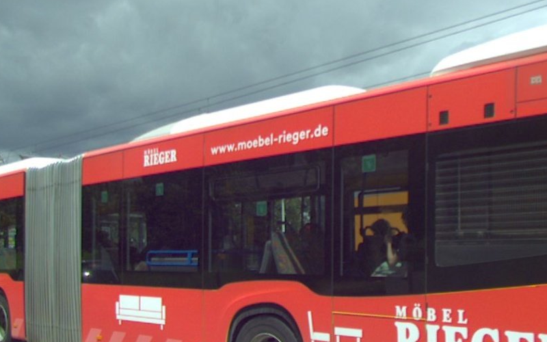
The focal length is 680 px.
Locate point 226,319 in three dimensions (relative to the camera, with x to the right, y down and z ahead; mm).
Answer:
(-470, 1423, 6638)

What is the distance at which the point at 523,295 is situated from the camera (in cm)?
470

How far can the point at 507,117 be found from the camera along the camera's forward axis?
491 cm

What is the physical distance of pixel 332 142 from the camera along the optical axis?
19.5 ft

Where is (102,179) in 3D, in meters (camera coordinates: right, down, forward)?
(-2.15, 0.10, 8.44)

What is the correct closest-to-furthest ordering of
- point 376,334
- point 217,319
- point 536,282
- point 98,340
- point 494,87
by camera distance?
1. point 536,282
2. point 494,87
3. point 376,334
4. point 217,319
5. point 98,340

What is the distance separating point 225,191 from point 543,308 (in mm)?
5250

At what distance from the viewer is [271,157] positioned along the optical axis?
645cm

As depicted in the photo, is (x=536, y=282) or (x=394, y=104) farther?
(x=394, y=104)

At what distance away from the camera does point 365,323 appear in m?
5.56

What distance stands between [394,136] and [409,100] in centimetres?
32

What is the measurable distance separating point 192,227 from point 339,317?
553cm

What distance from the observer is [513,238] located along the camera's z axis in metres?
4.91

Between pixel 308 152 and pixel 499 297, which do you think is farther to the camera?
pixel 308 152

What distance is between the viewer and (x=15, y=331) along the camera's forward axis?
975cm

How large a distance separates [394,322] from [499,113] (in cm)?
169

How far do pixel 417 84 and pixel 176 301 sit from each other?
3419 mm

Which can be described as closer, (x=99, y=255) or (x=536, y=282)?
(x=536, y=282)

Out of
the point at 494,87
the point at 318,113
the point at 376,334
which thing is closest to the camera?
the point at 494,87

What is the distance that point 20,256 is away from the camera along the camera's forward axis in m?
9.58

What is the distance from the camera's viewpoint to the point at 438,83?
210 inches

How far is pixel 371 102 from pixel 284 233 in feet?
5.06

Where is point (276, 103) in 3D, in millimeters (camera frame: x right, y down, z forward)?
(17, -627, 6758)
